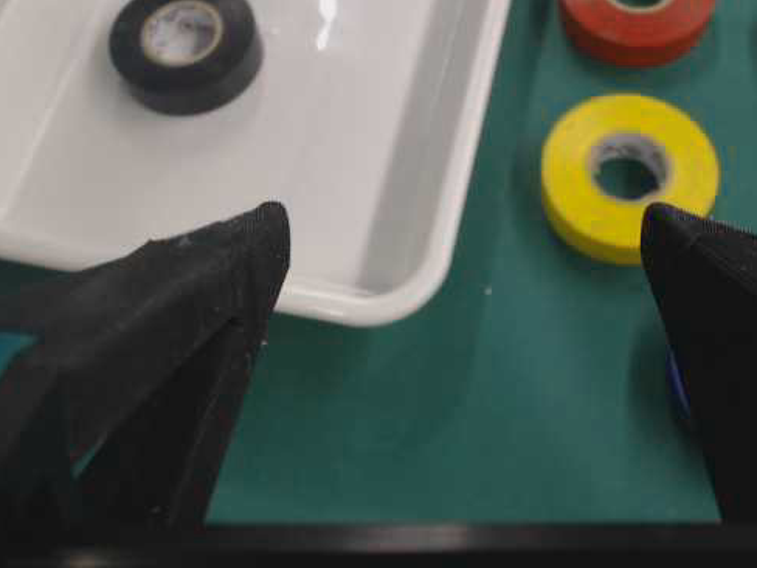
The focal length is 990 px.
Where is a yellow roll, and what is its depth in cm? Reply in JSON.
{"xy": [624, 126], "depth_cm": 42.8}
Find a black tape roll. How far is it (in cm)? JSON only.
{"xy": [185, 48], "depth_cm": 46.0}
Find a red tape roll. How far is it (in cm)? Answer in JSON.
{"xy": [619, 33], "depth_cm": 45.2}
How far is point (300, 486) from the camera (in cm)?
37.5
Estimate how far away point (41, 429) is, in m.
0.090
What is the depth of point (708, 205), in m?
0.410
